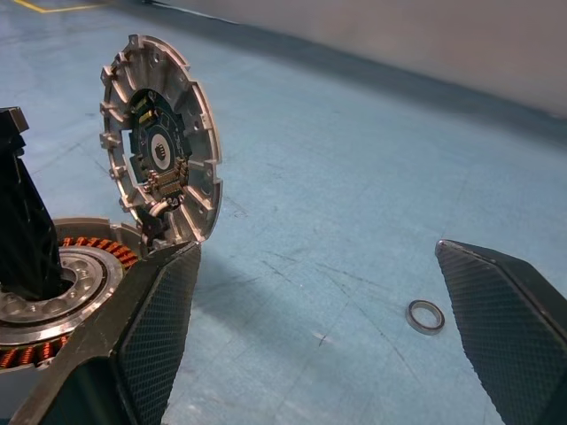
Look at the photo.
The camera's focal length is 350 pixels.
Query: Is the spot at (494, 140) farther from the camera than the spot at (376, 386), or is it the other way around? Tell me briefly.
Result: Looks like the spot at (494, 140).
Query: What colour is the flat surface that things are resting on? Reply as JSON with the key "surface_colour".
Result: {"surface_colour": "blue"}
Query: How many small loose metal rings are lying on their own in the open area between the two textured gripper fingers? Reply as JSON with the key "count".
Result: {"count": 1}
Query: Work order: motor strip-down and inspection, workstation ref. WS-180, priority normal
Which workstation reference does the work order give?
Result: WS-180
Query: Quick check: how far is the ribbed silver lid located at (159, 165) from the spot at (78, 270)? Tell me briefly.
Result: Straight line: 6.3 cm.
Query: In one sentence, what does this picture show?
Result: An opened motor with copper windings and a finned metal disc carrying a circuit board sits on a blue surface, with a small loose ring to the right and dark gripper fingers in the foreground.
